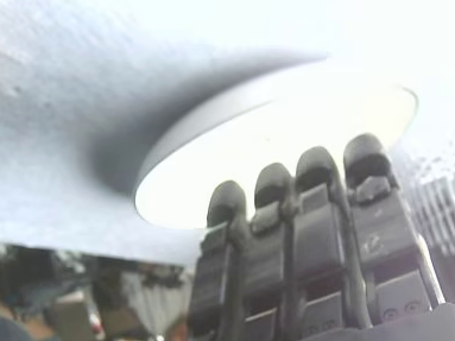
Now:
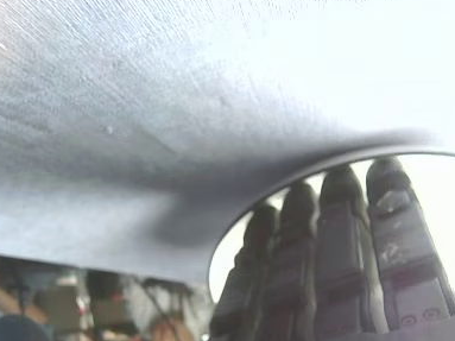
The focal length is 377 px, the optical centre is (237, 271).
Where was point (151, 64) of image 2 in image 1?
out of view
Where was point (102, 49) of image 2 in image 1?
out of view
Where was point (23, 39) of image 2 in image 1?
out of view
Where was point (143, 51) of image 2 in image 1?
out of view
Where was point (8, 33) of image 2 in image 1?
out of view
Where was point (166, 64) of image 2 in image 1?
out of view
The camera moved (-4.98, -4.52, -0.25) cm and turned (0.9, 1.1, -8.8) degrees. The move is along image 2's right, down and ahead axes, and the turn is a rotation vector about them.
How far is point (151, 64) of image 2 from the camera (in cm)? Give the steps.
In image 1: out of view, so can't triangulate
Depth ≈ 9.4 cm
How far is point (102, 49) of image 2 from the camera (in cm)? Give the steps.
In image 1: out of view, so can't triangulate
Depth ≈ 8.5 cm
